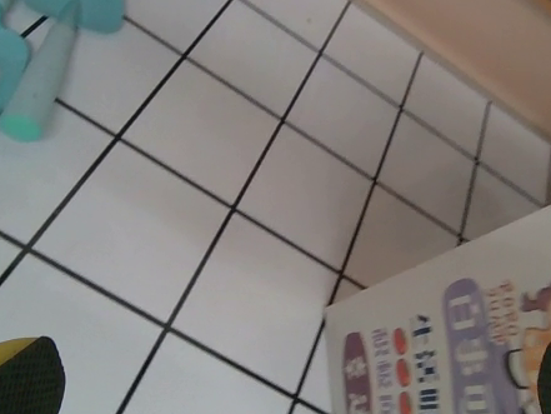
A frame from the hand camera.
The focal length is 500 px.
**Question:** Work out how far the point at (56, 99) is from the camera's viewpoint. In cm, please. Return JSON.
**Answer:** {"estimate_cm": 35.5}

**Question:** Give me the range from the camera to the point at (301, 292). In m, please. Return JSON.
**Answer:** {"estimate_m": 0.372}

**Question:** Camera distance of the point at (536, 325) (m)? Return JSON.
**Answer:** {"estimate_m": 0.200}

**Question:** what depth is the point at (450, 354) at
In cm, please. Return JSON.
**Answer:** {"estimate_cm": 24.4}

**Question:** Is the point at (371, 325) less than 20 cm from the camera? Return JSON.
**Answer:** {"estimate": false}

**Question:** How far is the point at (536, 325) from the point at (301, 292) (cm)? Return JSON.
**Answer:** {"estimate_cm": 19.3}

